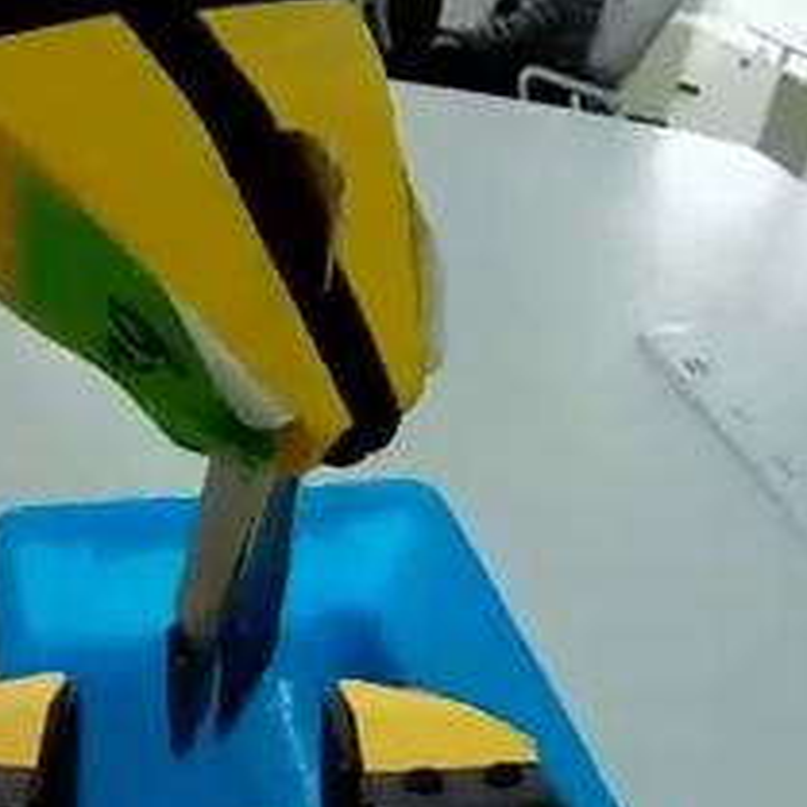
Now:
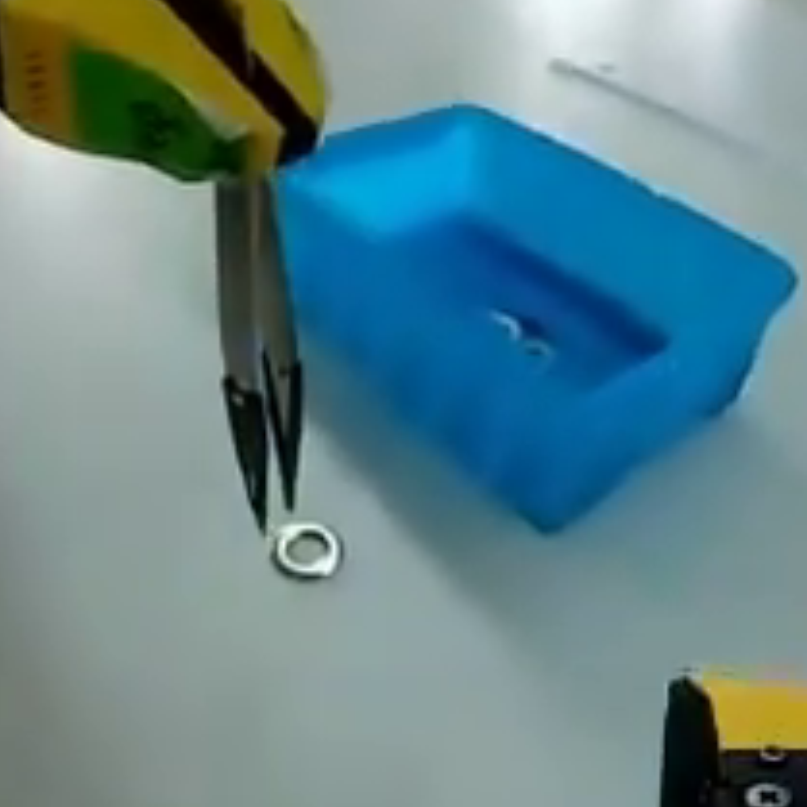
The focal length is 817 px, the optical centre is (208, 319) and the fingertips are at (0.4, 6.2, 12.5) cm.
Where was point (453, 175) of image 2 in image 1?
[360, 560]
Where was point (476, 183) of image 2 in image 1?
[389, 589]
